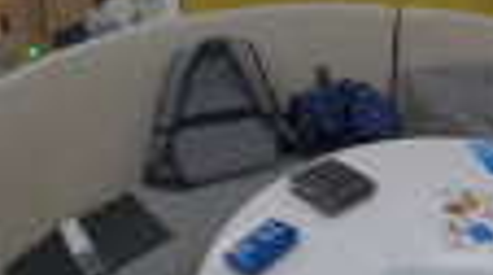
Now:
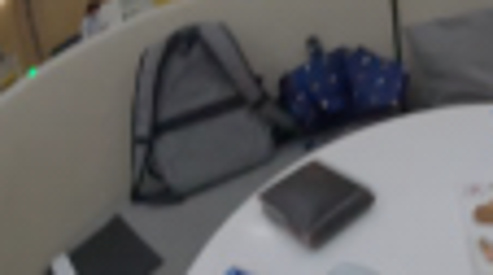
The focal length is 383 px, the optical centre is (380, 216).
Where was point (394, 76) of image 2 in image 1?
[387, 111]
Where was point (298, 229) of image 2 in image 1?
[320, 200]
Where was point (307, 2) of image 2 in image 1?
[322, 35]
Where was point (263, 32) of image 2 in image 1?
[281, 55]
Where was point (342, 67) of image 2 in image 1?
[345, 97]
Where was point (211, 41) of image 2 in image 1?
[237, 54]
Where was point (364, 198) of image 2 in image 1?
[368, 187]
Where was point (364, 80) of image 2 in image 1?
[361, 111]
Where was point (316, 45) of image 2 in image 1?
[324, 75]
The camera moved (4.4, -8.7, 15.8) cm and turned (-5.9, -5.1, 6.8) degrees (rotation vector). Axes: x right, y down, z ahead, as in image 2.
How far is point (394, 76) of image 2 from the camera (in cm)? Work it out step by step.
In image 1: (387, 111)
Lens distortion: too large to triangulate
Depth by eye ≈ 103.8 cm
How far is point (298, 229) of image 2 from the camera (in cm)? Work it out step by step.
In image 1: (320, 200)
Lens distortion: small
With the camera's turn undone = (320, 200) rotated by (5.9, 5.1, -6.8) degrees = (350, 166)
Disparity in y = 166 − 229 = -63 px
Pixels from centre = 166 − 216 = -50 px
Depth = (focal length × move down − pixels from centre × move ahead) ÷ disparity = (383 × (-8.7) − (-50) × 15.8) ÷ (-63) = (-3332.1 − (-790)) ÷ (-63) = -2542.1 ÷ (-63) = 40.4 cm
